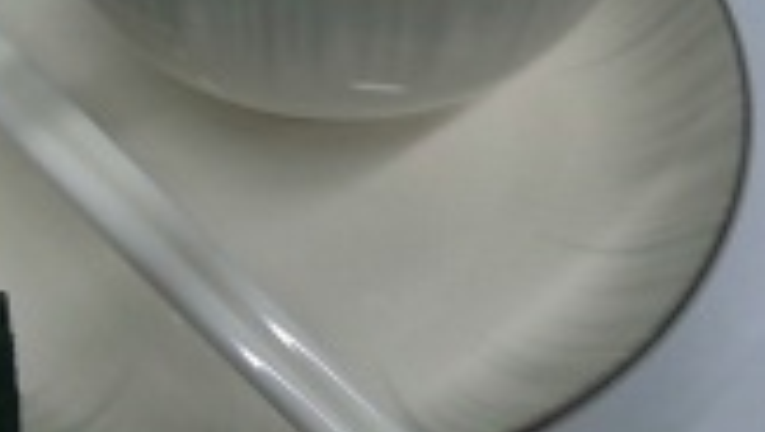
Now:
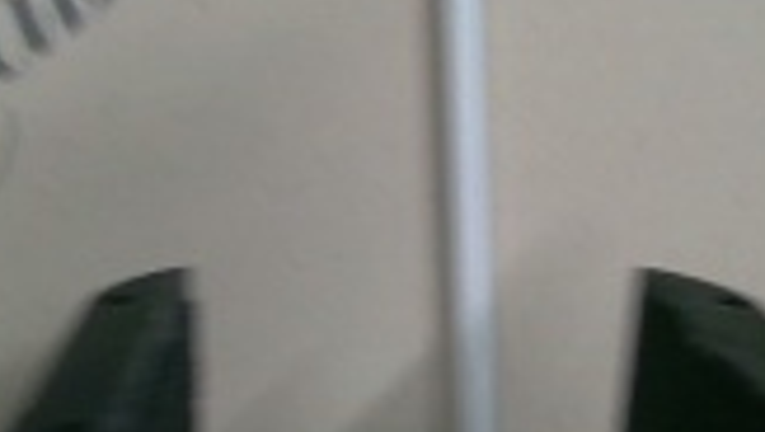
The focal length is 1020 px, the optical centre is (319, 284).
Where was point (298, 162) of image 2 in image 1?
out of view
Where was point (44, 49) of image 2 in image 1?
out of view
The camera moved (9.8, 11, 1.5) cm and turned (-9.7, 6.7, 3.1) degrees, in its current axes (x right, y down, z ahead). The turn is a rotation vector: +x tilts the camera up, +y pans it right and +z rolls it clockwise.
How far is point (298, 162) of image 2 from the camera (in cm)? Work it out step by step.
Same point in image 1: out of view, so can't triangulate
Estimated depth ~ 13.8 cm
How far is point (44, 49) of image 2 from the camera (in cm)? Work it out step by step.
Same point in image 1: out of view, so can't triangulate
Estimated depth ~ 14.0 cm
